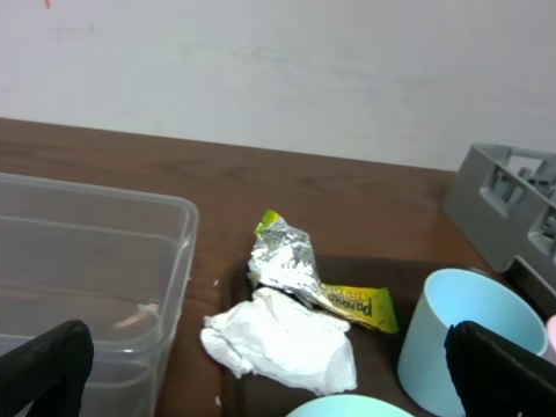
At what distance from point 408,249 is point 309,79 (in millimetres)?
296

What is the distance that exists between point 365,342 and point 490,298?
0.333 feet

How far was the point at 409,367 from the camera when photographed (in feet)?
0.871

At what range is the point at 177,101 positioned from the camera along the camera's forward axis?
0.570 metres

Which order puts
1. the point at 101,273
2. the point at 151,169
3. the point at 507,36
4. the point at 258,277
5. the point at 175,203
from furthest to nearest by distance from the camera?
the point at 507,36 > the point at 151,169 > the point at 258,277 > the point at 101,273 > the point at 175,203

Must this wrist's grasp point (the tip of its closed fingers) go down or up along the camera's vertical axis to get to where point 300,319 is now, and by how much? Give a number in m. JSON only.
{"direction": "down", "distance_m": 0.051}

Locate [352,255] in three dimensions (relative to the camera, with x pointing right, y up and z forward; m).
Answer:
(0.083, -0.052, 0.419)

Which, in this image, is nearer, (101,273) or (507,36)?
(101,273)

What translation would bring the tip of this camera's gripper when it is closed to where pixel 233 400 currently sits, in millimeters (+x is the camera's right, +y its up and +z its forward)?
(-27, -94, 153)

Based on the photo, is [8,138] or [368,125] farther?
[368,125]

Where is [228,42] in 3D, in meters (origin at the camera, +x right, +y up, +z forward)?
(-0.070, 0.237, 0.534)

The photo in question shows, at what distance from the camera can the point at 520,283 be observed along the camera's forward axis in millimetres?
405

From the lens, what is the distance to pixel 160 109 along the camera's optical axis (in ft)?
1.881

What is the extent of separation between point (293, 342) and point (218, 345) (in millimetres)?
59

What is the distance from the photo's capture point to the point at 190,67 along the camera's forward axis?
546mm

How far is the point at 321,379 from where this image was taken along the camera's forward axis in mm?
265

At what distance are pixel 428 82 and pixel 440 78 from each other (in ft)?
0.069

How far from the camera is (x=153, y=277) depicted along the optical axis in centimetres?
29.2

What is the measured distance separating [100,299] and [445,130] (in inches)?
23.17

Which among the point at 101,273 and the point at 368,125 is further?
the point at 368,125

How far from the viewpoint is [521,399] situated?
7.1 cm

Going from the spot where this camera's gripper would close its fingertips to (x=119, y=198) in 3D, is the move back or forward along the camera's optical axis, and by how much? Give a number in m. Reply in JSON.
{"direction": "forward", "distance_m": 0.164}

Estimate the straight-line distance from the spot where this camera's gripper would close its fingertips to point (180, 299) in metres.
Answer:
0.106

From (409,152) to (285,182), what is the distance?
0.258m

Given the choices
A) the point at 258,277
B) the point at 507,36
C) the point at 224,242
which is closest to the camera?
the point at 258,277

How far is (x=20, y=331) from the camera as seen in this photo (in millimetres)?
264

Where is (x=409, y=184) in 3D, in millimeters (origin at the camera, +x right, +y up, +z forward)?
(211, 38, 606)
